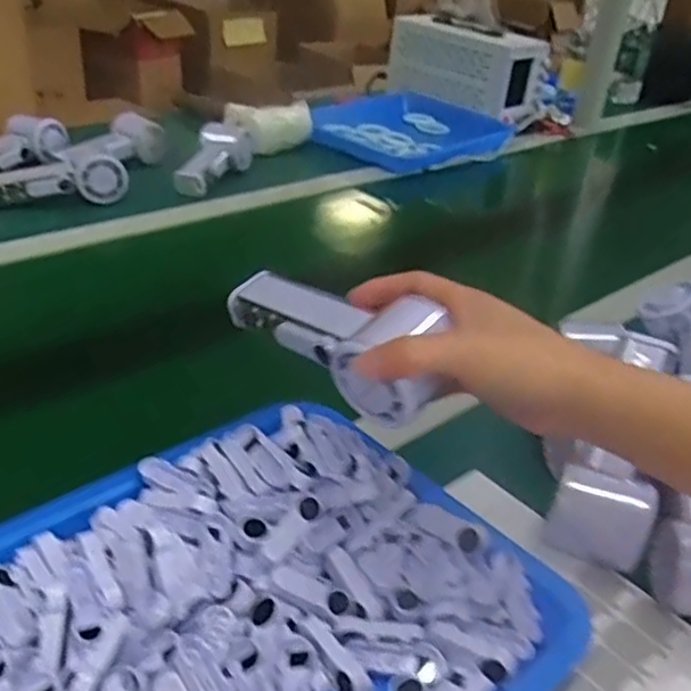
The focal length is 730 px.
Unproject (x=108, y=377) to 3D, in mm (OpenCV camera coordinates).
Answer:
(-243, 33, 766)

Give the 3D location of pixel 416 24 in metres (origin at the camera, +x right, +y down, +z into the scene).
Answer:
(0.128, -0.577, 1.338)

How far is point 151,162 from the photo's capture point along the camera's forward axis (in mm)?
1030

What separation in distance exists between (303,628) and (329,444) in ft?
0.415

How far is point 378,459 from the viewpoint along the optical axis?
1.561 feet

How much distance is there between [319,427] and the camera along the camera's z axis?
1.616 feet

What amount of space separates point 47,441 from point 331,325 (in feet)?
1.363

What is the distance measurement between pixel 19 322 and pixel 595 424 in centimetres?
59.7

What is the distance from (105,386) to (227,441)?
1.122 feet

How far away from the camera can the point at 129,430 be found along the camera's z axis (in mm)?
754

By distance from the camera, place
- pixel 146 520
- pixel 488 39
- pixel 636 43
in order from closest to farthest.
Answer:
pixel 146 520 → pixel 488 39 → pixel 636 43

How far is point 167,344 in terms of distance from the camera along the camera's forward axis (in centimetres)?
78.3

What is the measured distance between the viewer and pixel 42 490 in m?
0.714

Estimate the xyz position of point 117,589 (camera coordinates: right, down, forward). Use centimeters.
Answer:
(-11.7, 12.5, 37.8)

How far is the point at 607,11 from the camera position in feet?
4.176

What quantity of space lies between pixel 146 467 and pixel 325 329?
5.47 inches

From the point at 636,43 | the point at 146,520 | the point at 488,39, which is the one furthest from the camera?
the point at 636,43

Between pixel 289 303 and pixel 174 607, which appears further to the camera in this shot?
pixel 289 303

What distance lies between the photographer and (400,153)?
44.49 inches

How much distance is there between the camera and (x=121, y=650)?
0.358 metres

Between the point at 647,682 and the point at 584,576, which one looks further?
the point at 584,576

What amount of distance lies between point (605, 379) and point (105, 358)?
0.562m

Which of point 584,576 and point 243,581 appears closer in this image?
point 243,581
